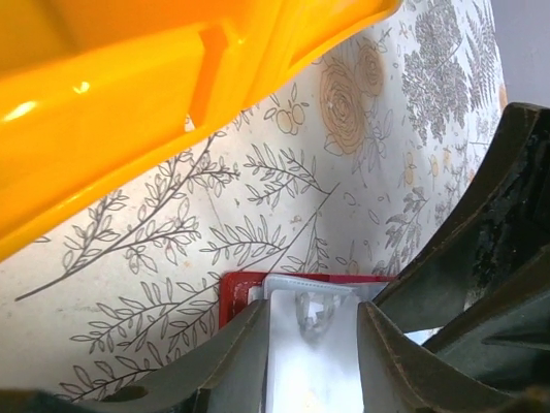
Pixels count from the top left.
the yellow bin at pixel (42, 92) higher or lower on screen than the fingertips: higher
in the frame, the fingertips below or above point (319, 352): above
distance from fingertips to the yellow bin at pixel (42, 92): 0.105 m
